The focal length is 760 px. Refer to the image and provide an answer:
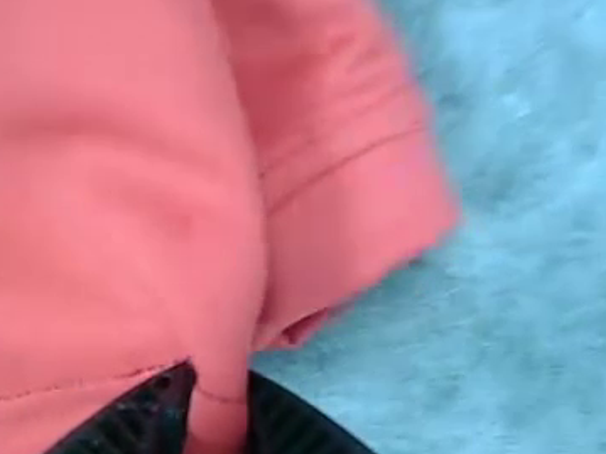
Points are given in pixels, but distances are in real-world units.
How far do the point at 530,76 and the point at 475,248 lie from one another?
0.04m

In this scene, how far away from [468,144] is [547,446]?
81mm

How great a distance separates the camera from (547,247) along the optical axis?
0.17m

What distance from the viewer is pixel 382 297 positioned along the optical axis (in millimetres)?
176

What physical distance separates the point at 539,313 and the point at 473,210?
0.03m

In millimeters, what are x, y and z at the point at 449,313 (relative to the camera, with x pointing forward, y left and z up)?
(178, -34, -20)

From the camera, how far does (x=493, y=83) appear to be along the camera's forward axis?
0.525 feet

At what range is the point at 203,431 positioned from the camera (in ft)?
0.42

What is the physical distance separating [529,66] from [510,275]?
0.05 meters

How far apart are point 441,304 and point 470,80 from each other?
50mm

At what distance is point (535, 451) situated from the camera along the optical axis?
0.19 metres

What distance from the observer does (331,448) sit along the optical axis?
0.11 m

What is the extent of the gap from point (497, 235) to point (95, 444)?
0.10 meters

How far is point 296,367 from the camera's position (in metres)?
0.18

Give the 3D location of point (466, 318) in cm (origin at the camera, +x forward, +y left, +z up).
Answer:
(17.8, -3.8, -2.1)

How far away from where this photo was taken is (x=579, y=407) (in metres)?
0.19

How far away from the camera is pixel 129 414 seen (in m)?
0.12

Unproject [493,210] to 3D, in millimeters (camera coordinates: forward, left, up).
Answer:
(170, -41, 4)
